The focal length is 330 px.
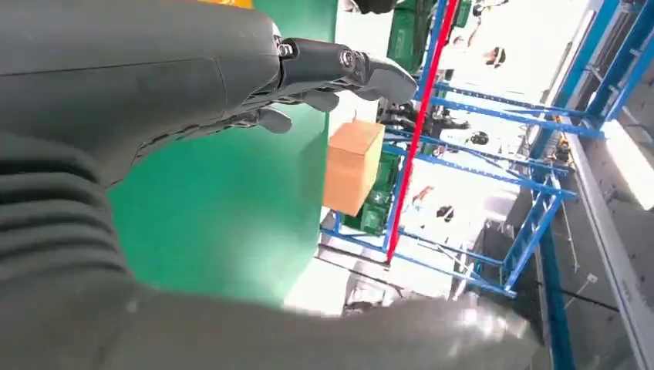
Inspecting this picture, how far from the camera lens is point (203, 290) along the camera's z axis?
0.527 meters

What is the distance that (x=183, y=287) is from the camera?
0.479 m

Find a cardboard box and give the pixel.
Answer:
[354, 166]
